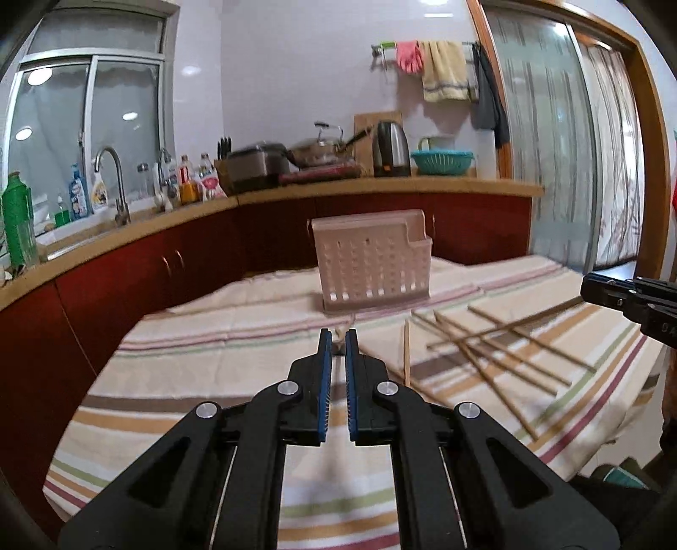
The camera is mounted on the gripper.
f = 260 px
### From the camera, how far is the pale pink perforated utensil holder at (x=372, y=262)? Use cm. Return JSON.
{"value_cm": 38.5}

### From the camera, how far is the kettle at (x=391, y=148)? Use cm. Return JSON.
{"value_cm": 85.8}

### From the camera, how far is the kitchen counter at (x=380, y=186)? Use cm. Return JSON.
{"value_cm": 77.5}

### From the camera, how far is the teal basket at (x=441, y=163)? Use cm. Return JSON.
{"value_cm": 93.5}

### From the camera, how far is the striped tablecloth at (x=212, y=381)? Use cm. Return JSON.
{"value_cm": 28.2}

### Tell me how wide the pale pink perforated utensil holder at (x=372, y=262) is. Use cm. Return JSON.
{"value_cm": 17.8}

